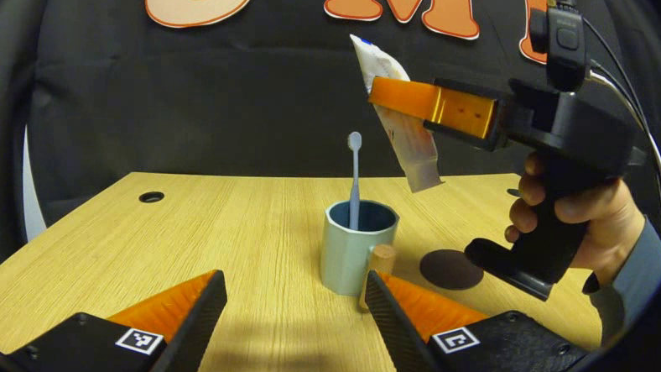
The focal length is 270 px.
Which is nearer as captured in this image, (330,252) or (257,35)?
(330,252)

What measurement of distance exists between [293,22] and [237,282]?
21.84 inches

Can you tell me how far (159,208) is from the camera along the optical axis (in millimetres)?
444

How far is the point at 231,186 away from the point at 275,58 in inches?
13.39

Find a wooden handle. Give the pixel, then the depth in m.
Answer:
(379,263), 0.238 m

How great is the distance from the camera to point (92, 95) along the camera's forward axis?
1.443ft

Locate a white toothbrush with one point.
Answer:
(354, 180)

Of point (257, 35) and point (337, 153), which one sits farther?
point (337, 153)

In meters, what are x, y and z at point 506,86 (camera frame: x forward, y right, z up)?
(0.587, 0.507, 0.289)

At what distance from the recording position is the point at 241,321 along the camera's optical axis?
0.244 m

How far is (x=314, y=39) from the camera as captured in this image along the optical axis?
49.3 cm

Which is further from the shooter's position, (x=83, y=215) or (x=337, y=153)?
(x=337, y=153)

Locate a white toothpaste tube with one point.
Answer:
(400, 128)

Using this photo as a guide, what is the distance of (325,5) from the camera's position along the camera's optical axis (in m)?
0.448

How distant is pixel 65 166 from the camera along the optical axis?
50.7cm

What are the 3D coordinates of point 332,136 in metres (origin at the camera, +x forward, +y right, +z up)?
(0.623, 0.006, 0.132)

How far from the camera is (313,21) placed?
18.45 inches

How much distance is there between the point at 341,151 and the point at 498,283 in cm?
47.9

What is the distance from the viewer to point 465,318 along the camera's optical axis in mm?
92

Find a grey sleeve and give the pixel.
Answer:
(635, 275)

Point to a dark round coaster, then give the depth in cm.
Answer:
(451,268), 34.6 cm

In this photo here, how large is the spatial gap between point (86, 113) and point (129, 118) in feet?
0.484

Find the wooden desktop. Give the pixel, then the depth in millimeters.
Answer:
(228, 237), 395 millimeters
